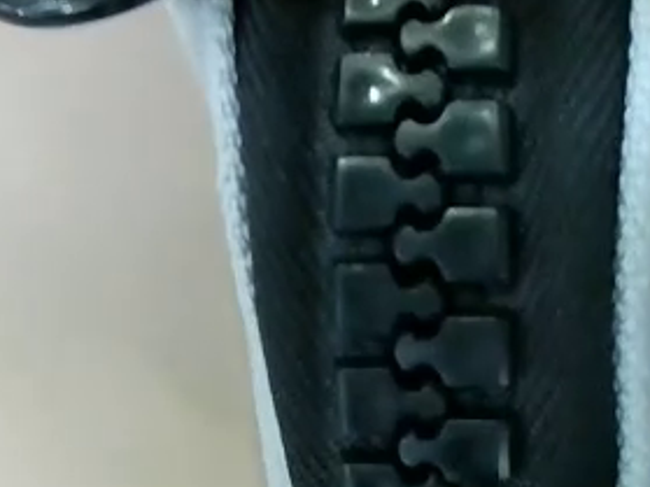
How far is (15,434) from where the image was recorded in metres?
0.186

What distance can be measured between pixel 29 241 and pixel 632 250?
133mm

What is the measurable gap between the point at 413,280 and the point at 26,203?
11.7 centimetres

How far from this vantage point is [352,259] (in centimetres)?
7.7

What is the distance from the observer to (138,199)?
0.545 ft

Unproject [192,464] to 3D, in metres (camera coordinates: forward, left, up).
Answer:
(0.183, 0.030, -0.049)

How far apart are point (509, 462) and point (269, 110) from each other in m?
0.041

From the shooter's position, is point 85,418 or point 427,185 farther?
point 85,418

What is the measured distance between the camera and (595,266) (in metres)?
0.075

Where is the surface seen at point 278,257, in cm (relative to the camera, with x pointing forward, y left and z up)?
(8.1, 0.4, -0.1)

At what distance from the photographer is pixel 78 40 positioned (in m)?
0.159

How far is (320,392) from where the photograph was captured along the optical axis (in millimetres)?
82

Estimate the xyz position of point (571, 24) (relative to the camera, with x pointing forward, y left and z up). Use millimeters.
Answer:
(72, -22, 20)

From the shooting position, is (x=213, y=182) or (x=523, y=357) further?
(x=213, y=182)

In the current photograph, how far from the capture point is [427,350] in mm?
77

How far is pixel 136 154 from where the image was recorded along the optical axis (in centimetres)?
16.4

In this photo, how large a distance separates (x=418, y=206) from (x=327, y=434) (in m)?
0.025

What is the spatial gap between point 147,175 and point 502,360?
0.105m

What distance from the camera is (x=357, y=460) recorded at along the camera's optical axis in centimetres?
8.1

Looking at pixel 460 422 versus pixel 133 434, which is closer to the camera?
pixel 460 422

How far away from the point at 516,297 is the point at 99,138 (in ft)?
0.365
